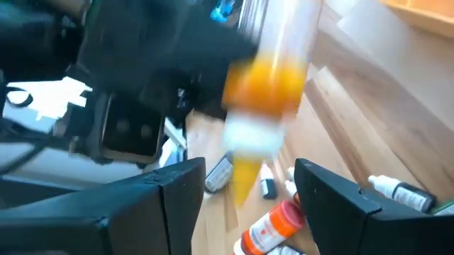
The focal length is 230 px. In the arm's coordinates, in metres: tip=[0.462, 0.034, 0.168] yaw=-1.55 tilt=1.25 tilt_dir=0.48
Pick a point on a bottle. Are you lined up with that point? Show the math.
Bottle: pixel (398, 190)
Going straight down, the gripper lands at: (253, 166)
Gap right in the picture ≈ 0.010 m
Gap up in the picture ≈ 0.022 m, after correcting for the viewing angle (in raw pixels, the point is below the landing spot)
Picture right, in the arm's axes = (cos(yaw), sin(yaw)) = (cos(-1.55), sin(-1.55)) = (0.021, -1.000)
Picture up, in the arm's axes = (-sin(yaw), cos(yaw)) = (1.000, 0.021)
Move = gap right × picture right + gap up × picture up = 0.010 × (0.021, -1.000) + 0.022 × (1.000, 0.021) = (0.022, -0.010) m
New position = tip + move = (0.462, 0.034) + (0.022, -0.010) = (0.484, 0.024) m
Distance to move = √(0.022² + (-0.010)²) = 0.024 m
Lined up (within 0.02 m)? 0.024 ≥ 0.02, so no
